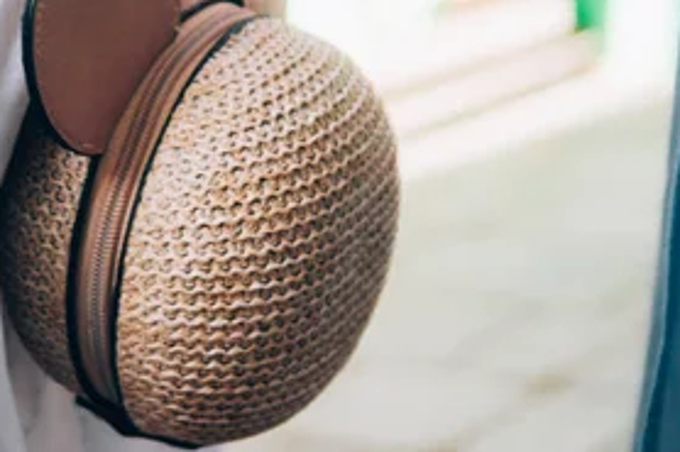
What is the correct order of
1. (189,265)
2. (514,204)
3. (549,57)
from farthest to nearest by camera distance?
(549,57), (514,204), (189,265)

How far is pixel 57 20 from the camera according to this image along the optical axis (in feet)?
2.97

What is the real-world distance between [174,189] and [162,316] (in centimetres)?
7

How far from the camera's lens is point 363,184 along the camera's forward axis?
99 cm

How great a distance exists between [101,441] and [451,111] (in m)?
3.61

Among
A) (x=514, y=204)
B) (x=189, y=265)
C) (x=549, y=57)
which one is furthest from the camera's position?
(x=549, y=57)

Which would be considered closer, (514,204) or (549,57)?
(514,204)

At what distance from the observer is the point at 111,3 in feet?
3.07

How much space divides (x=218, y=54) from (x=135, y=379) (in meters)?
0.19

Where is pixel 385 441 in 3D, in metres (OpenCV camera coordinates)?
(0.07, 0.32, 2.58)

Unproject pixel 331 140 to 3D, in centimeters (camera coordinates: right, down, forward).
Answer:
(0, -5, 96)

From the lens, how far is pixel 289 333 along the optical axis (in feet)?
3.13

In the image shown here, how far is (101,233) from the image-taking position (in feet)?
3.03

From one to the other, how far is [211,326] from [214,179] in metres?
0.08

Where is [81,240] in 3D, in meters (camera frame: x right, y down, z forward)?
(-0.14, 0.01, 0.93)

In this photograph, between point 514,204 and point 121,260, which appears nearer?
point 121,260

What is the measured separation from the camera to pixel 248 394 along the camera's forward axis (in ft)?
3.14

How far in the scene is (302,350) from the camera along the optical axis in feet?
3.18

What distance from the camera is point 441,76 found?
193 inches

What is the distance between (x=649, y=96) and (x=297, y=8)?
4.61 feet

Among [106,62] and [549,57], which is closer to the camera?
[106,62]

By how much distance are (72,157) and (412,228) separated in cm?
282

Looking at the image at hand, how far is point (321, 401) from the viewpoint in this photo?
273cm
